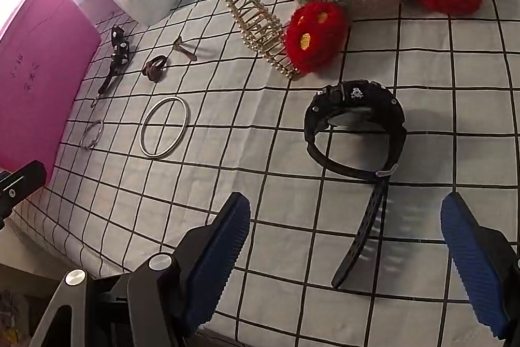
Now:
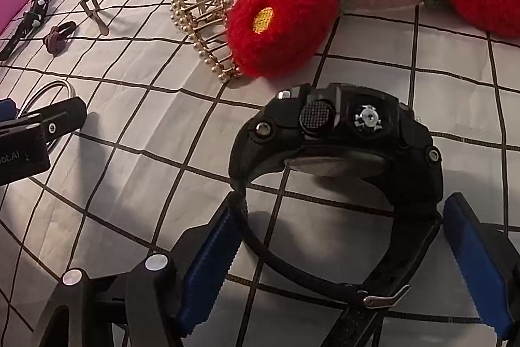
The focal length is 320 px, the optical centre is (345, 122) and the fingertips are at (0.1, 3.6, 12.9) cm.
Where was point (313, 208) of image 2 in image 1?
[348, 136]
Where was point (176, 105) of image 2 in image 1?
[264, 96]
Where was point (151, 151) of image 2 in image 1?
[256, 124]
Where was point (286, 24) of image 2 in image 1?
[319, 41]
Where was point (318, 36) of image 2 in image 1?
[340, 41]
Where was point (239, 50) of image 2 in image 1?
[295, 60]
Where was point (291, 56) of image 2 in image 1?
[326, 57]
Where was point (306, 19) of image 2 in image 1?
[330, 36]
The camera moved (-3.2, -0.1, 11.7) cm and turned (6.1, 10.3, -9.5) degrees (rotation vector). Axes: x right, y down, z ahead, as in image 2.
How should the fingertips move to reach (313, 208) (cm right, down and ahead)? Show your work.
Match in image 1: (348, 136)
Lens distortion: small
With the camera's turn undone = (348, 136) rotated by (-6.1, -10.3, 9.5) degrees = (285, 166)
Disparity in y = 166 - 208 = -42 px
Pixels from centre = 166 - 122 = 44 px
Depth = (focal length * move down - pixels from centre * move ahead) / disparity = (320 * (-0.1) - 44 * 11.7) / (-42) = (-32 - 514.8) / (-42) = -546.8 / (-42) = 13.0 cm
Right of the camera = (x - centre x) * depth / focal length = (313 - 345) * 13.0 / 320 = -1.3 cm
Down from the camera = (y - centre y) * depth / focal length = (208 - 122) * 13.0 / 320 = 3.5 cm
From the fingertips = (right, down, depth) - fingertips = (-1.3, 3.5, 13.0) - (0.1, 3.6, 12.9) = (-1.4, -0.1, 0.1) cm
Between the fingers? yes
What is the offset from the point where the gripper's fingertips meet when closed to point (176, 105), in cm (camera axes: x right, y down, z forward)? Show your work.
Match in image 1: (264, 96)
Lens distortion: too large to triangulate
Estimated depth: about 14.9 cm
Right of the camera: about -8.7 cm
Down from the camera: about -0.9 cm
From the fingertips = (right, down, depth) - fingertips = (-8.7, -0.9, 14.9) - (0.1, 3.6, 12.9) = (-8.8, -4.5, 2.0) cm
Between the fingers? no
